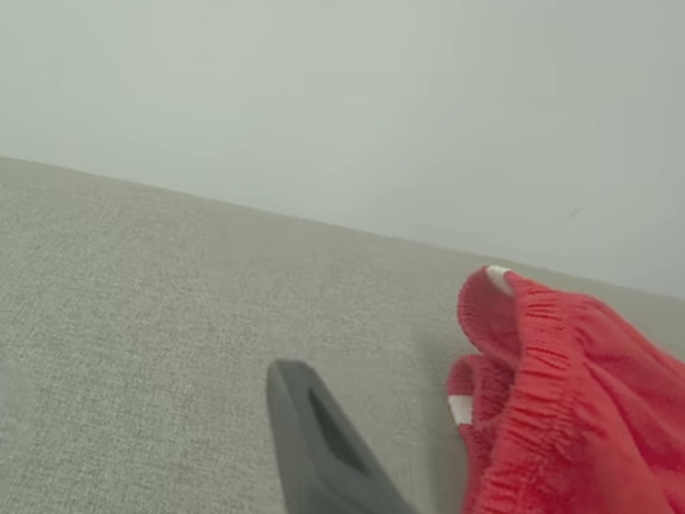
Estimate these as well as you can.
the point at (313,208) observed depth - 0.682m
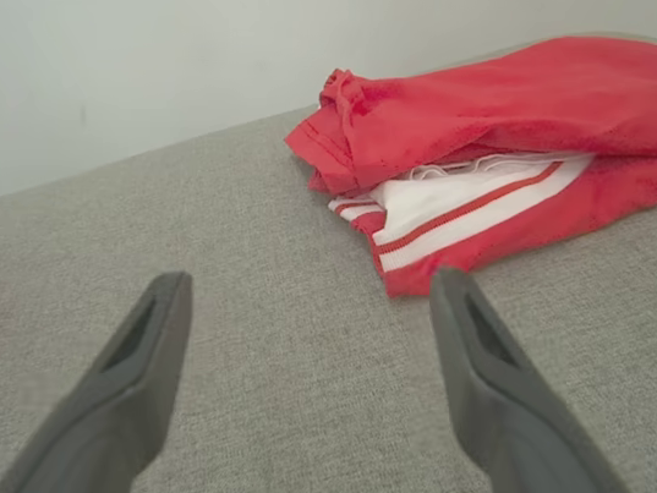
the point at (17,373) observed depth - 0.246m
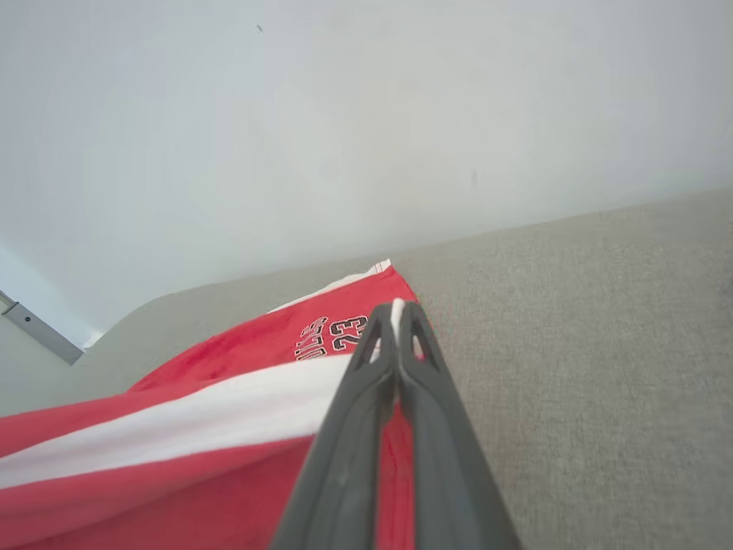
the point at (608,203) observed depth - 0.438m
